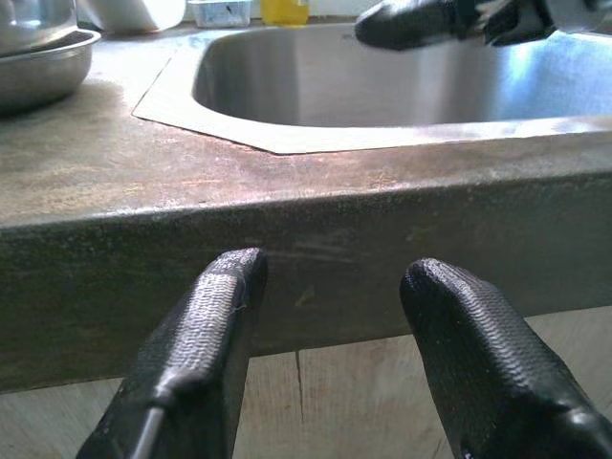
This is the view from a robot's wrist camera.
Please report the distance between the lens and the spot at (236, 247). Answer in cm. 13.2 cm
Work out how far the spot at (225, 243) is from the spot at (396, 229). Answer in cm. 6.0 cm
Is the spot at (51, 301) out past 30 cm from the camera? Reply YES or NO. NO
